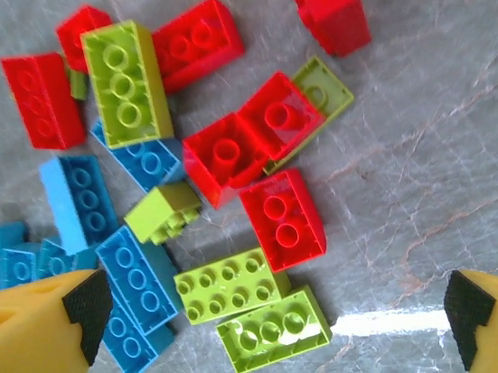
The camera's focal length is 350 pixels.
The green brick @ (x=325, y=91) is fixed in place; which horizontal direction should the legos @ (x=210, y=174) be shifted to reach it?
1. left 2. right

2. right

Which direction on screen, down or up, brings the green brick @ (x=325, y=91) to the legos @ (x=210, y=174)?
1. down 2. up

1. down

If the camera-carrying gripper advances 20 cm, do the fingertips stop short of the point even with the green brick @ (x=325, y=91)?
1. Yes 2. No

2. No

